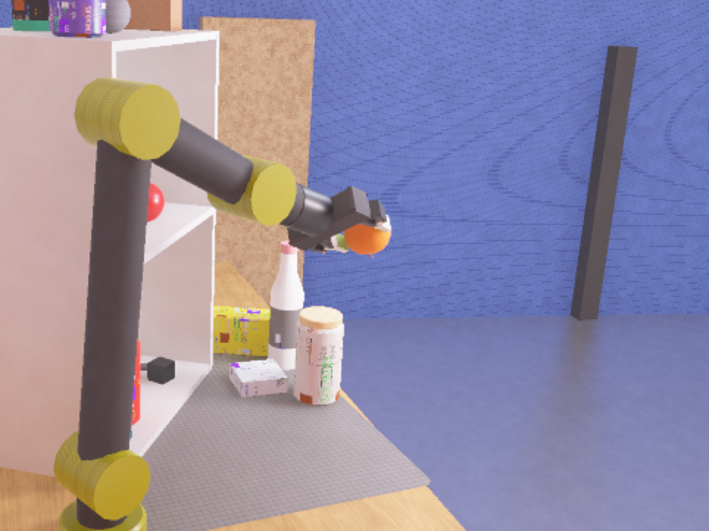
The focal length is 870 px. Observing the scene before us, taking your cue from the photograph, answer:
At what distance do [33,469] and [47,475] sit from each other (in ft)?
0.076

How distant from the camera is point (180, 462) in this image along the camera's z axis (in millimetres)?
1241

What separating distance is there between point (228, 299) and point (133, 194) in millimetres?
999

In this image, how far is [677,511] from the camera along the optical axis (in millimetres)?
2649

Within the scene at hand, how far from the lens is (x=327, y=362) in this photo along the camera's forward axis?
1421mm

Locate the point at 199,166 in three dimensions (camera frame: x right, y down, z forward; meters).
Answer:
(-0.181, -0.115, 0.999)

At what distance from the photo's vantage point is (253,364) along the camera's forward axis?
4.987 ft

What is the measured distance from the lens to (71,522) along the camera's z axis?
1.022 metres

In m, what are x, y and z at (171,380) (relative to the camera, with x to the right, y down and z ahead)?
(-0.313, 0.197, 1.470)

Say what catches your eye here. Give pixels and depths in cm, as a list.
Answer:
- cube (161,369): 144.2 cm
- bottle (284,309): 154.2 cm
- jar (318,356): 141.4 cm

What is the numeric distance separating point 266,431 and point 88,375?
0.434 meters

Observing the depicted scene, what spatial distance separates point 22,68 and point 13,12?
0.535 ft

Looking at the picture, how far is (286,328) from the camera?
1553 millimetres

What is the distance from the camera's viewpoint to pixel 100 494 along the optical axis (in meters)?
0.977

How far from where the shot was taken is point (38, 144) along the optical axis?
3.412 ft

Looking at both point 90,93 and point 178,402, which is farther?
point 178,402
